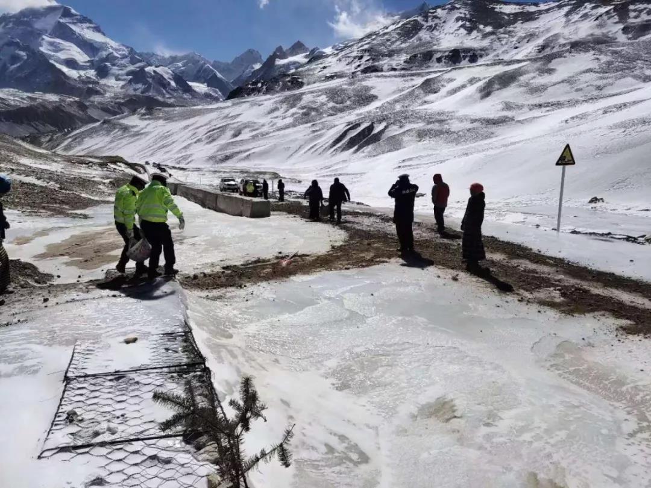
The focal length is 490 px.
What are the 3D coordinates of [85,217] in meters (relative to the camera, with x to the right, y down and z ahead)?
(-7.25, -0.81, 14.79)

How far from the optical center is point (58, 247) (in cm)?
1012

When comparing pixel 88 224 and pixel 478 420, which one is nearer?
pixel 478 420

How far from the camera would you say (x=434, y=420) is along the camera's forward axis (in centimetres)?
389

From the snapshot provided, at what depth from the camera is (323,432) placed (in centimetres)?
367

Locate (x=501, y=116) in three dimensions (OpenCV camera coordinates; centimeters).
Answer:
(2095, -1520, 5825)

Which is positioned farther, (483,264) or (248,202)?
(248,202)

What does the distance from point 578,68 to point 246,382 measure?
83.9 m

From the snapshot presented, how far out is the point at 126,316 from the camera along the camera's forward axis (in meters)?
4.88

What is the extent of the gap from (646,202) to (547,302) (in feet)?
41.9

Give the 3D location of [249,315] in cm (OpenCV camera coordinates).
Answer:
(-94, 88, 605)

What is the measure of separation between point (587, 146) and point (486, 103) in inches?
1853

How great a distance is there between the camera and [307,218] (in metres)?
15.6

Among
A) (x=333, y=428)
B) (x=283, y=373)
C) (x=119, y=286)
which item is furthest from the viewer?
(x=119, y=286)

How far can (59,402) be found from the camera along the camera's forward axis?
3.30m

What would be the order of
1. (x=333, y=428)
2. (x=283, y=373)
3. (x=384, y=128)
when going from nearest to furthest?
(x=333, y=428) < (x=283, y=373) < (x=384, y=128)

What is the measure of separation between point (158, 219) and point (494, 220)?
1216cm

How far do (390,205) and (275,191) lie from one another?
9088 mm

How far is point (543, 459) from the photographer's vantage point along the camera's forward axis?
11.3ft

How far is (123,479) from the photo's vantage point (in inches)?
105

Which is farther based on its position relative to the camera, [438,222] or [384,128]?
[384,128]

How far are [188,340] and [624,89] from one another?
71.3 metres

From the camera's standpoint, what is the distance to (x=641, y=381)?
4.48 meters
